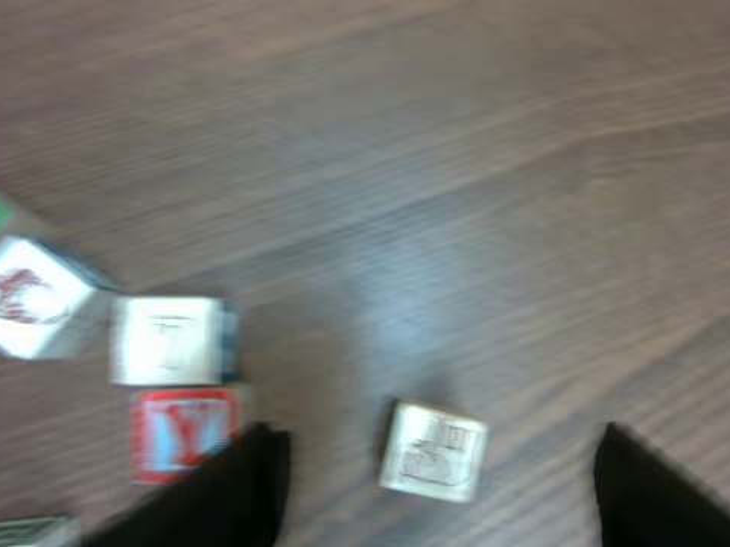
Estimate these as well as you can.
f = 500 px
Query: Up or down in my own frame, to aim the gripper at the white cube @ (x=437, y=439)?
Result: Shift down.
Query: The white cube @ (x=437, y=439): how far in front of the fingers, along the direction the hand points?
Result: 0.06 metres ahead.
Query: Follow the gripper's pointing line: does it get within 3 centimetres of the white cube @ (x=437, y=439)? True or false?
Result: False.
